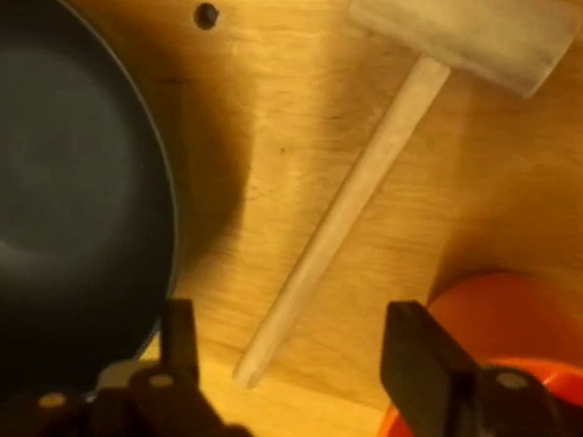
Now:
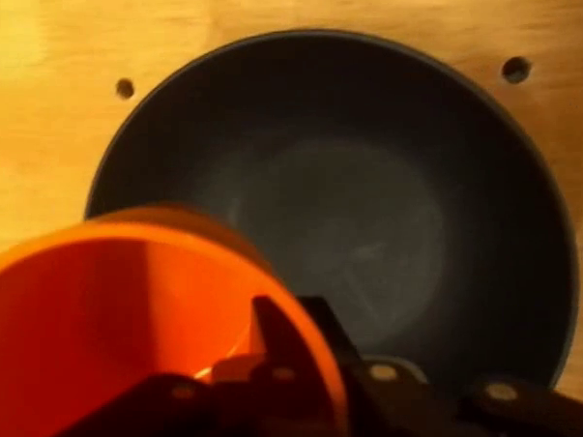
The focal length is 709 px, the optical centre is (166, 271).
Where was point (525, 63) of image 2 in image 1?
[213, 11]
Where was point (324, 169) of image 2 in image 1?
[32, 84]
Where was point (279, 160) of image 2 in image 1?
out of view
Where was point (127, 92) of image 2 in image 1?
out of view
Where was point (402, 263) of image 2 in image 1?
[98, 188]
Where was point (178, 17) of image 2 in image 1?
out of view
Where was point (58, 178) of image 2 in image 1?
out of view
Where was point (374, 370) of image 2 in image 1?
on the gripper
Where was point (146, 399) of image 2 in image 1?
on the gripper
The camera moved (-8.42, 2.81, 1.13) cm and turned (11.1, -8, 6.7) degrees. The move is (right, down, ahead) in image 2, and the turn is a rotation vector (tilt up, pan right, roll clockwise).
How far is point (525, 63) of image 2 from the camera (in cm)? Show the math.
Match in image 1: (213, 11)
Lens distortion: small
With the camera's turn undone = (213, 11) rotated by (-11.1, 8, -6.7) degrees = (287, 146)
Disparity in x = 287 − 525 = -238 px
Pixels from centre = 287 − 166 = 121 px
Depth = (focal length × move right − pixels from centre × move ahead) / disparity = (709 × (-8.42) − 121 × 1.13) / (-238) = (-5969.78 − 136.73) / (-238) = -6106.51 / (-238) = 25.7 cm
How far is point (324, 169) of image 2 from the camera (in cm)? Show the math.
Match in image 1: (32, 84)
Lens distortion: small
With the camera's turn undone = (32, 84) rotated by (-11.1, 8, -6.7) degrees = (123, 238)
Disparity in x = 123 − 324 = -201 px
Pixels from centre = 123 − 166 = -43 px
Depth = (focal length × move right − pixels from centre × move ahead) / disparity = (709 × (-8.42) − (-43) × 1.13) / (-201) = (-5969.78 − (-48.59)) / (-201) = -5921.19 / (-201) = 29.5 cm
